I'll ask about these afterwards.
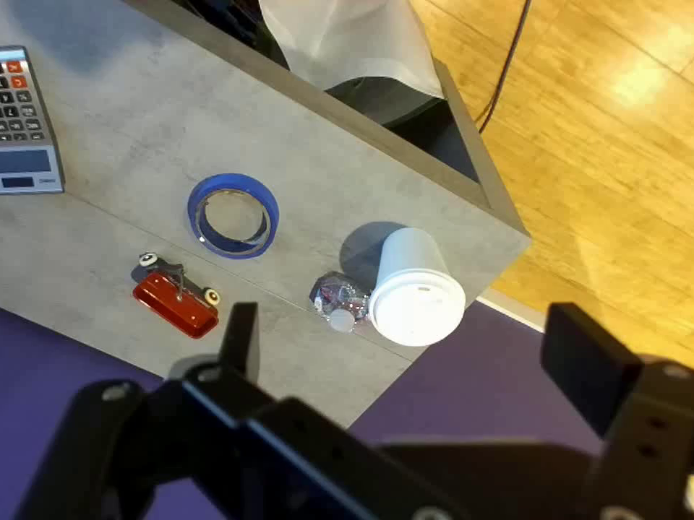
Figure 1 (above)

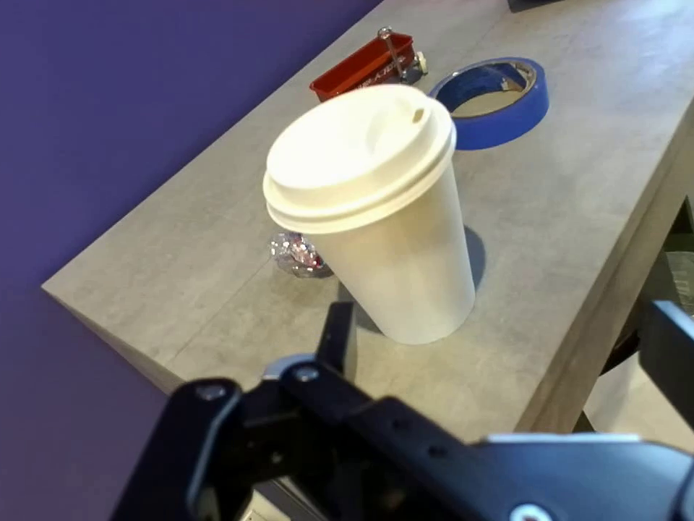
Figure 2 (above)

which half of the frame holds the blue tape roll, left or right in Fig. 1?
left

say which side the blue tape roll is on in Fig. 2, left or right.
right

